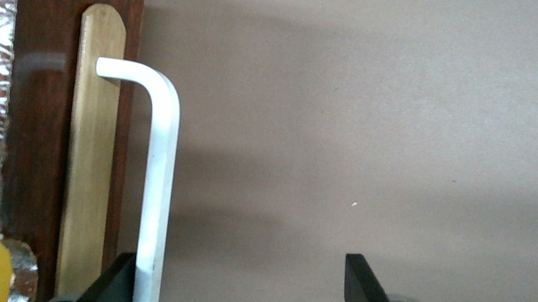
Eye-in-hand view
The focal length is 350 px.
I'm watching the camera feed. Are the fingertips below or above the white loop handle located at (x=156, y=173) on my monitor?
The fingertips appear below the white loop handle located at (x=156, y=173) in the image.
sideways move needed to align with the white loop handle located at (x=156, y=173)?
32 millimeters to the left or so.
